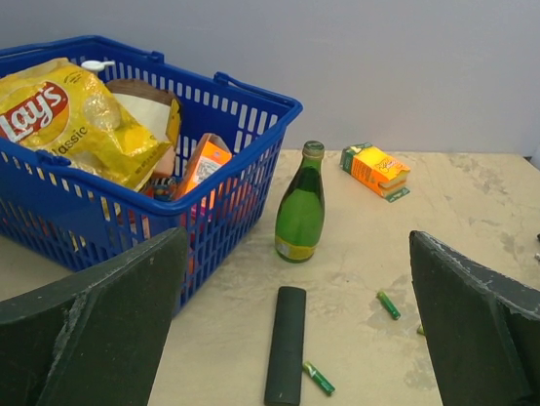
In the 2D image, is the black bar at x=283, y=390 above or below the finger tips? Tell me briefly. The black bar at x=283, y=390 appears below the finger tips in the 2D image.
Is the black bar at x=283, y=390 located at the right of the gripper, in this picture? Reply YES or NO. NO.
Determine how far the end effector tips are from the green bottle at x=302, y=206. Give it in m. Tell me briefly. The Euclidean distance from the gripper fingertips to the green bottle at x=302, y=206 is 0.365 m.
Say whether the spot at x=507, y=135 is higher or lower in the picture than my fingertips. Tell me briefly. The spot at x=507, y=135 is higher in the picture.
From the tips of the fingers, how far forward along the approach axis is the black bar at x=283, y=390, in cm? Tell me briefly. The approach depth from the fingertips to the black bar at x=283, y=390 is about 1.4 cm.
